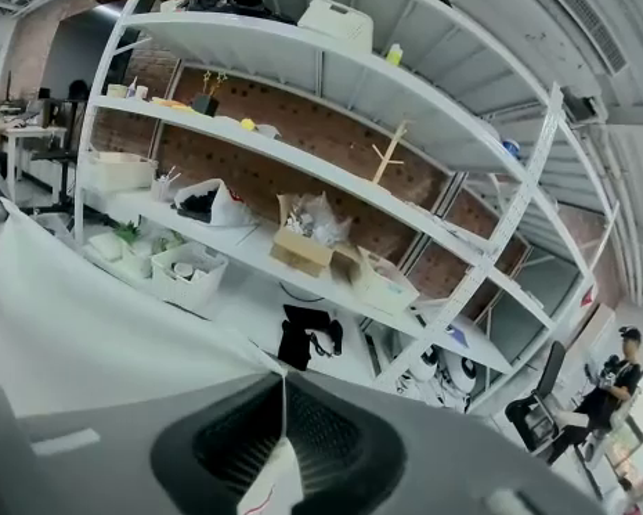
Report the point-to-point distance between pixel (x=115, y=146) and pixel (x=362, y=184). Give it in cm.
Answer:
Approximately 197 centimeters
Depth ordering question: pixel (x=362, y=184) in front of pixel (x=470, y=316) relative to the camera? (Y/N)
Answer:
Y
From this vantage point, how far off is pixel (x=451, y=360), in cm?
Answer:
Approximately 137 centimeters
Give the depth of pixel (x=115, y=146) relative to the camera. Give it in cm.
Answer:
Approximately 112 centimeters
